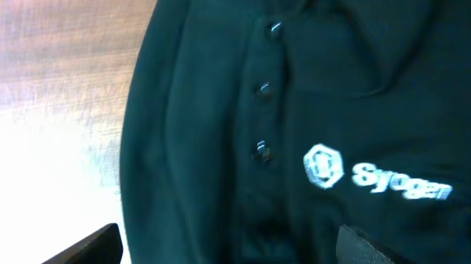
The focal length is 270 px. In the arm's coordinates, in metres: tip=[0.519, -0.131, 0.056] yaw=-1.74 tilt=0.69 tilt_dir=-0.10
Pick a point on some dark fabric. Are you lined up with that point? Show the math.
Dark fabric: pixel (377, 64)
Going straight down, the gripper lands at: (241, 228)
Offset right in the image ~ 0.082 m
Offset up in the image ~ 0.094 m
Image right, in the arm's axes = (cos(yaw), sin(yaw)) = (cos(-1.74), sin(-1.74)) = (-0.168, -0.986)
Image up, in the arm's axes = (-sin(yaw), cos(yaw)) = (0.986, -0.168)
Move = offset right * image right + offset up * image up = 0.082 * (-0.168, -0.986) + 0.094 * (0.986, -0.168) = (0.079, -0.097) m
Target = tip + move = (0.519, -0.131) + (0.079, -0.097) = (0.598, -0.228) m
Length of the move = sqrt(0.079**2 + (-0.097)**2) = 0.125 m
Lined up (within 0.02 m)? 0.125 >= 0.02, so no
